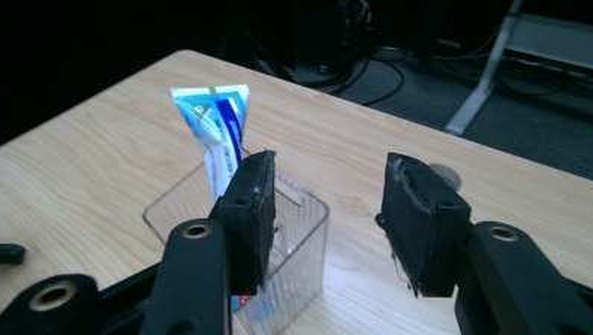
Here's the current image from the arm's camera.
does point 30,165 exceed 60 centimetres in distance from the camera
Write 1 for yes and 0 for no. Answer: 0
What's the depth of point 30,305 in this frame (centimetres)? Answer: 5.4 centimetres.
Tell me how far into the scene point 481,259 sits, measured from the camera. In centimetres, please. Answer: 6.5 centimetres from the camera.
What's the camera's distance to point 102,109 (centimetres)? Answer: Estimated at 52.3 centimetres.
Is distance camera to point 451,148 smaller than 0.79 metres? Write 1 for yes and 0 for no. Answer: 1
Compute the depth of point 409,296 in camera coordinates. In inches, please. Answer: It's 11.2 inches away.
